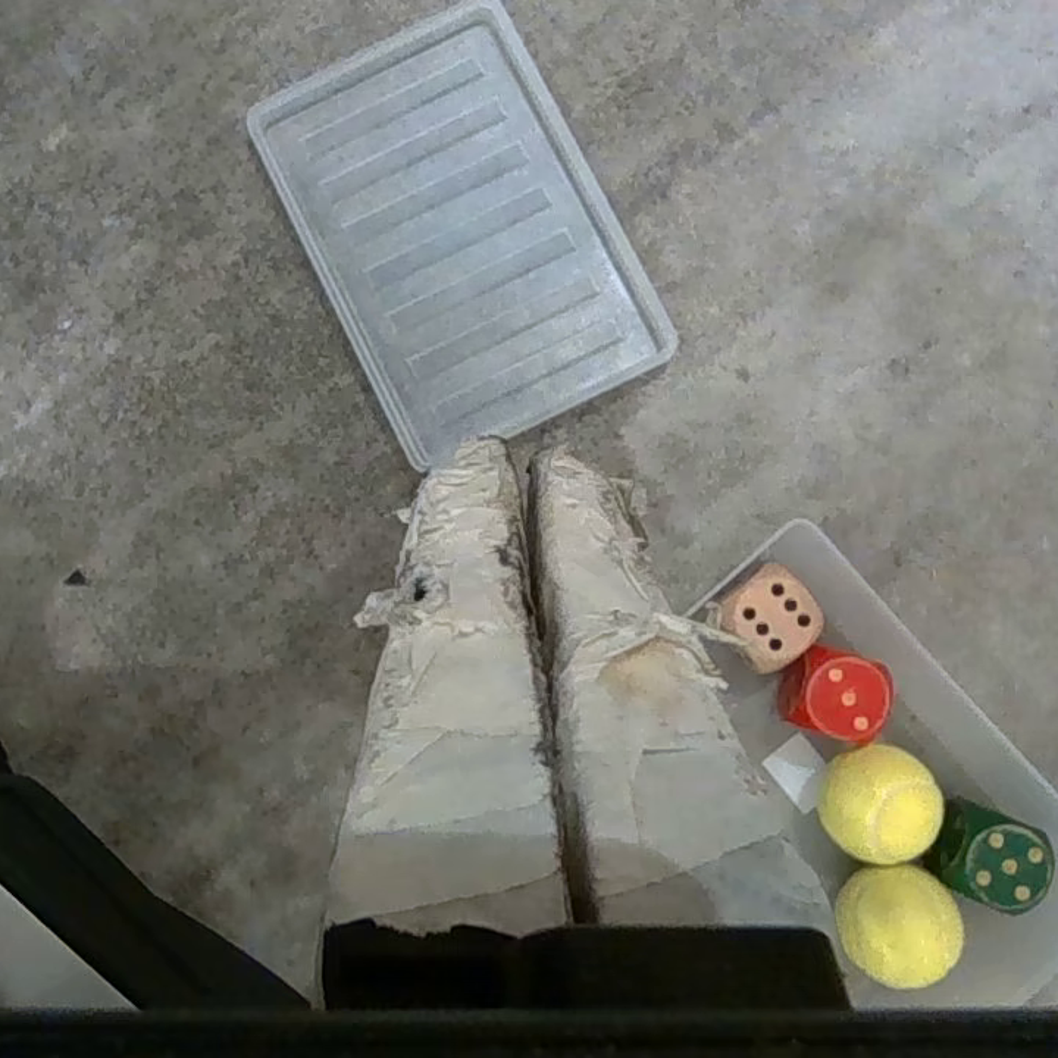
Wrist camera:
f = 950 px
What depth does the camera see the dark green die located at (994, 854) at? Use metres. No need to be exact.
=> 0.50 metres
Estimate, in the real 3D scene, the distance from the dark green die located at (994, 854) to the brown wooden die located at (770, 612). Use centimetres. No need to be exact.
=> 17 centimetres
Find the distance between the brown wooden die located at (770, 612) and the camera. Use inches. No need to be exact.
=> 21 inches
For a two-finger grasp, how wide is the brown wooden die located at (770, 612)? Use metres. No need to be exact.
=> 0.04 metres
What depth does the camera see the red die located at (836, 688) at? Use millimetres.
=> 516 millimetres
